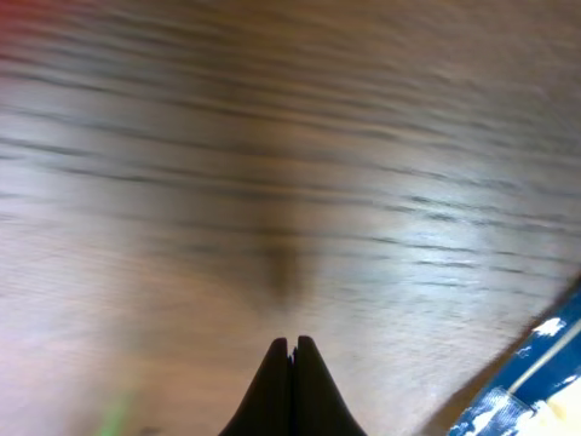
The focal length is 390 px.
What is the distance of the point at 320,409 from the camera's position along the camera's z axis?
0.200 ft

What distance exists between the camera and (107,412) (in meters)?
0.154

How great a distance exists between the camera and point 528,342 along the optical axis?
0.103 m

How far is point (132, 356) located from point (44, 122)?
0.263 feet

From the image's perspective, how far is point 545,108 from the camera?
6.0 cm

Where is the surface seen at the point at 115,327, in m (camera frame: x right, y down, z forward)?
(-0.049, 0.031, 0.111)

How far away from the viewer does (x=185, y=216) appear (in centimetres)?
8.1

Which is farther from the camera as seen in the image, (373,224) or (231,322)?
(231,322)

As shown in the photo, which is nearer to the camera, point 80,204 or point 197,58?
point 197,58

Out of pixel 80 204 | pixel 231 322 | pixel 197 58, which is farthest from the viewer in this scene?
pixel 231 322

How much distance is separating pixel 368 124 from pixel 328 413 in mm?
46

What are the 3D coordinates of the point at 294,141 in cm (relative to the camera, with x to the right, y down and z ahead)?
(0.1, -1.3, 6.7)

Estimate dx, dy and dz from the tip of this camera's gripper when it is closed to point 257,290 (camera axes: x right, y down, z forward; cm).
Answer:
(-0.9, -1.6, 0.0)

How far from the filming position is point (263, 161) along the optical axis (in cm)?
7.1

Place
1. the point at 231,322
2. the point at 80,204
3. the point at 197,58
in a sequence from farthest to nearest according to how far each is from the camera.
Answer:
the point at 231,322 → the point at 80,204 → the point at 197,58

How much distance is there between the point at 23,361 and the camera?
0.129 metres

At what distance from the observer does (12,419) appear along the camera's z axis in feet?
0.542

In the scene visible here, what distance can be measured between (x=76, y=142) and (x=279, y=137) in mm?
37

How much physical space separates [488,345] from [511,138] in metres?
0.066

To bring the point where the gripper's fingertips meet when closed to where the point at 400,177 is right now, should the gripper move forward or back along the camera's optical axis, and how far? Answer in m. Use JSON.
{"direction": "back", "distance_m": 0.024}

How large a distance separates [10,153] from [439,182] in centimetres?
7.9

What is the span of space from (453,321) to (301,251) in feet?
0.149

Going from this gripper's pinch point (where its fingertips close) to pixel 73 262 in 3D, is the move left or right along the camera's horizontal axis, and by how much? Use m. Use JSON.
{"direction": "left", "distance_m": 0.052}

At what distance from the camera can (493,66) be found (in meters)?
0.057

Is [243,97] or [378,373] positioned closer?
[243,97]

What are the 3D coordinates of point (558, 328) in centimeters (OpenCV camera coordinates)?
(6.7, 2.8, 9.7)

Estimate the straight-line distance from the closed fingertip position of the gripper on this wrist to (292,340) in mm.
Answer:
14
